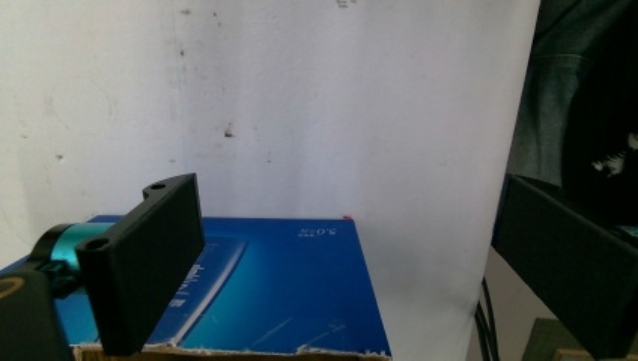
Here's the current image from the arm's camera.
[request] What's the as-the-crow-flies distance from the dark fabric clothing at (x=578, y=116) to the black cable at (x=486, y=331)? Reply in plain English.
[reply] ~280mm
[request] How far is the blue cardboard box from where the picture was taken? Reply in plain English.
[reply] The blue cardboard box sits about 211mm away.
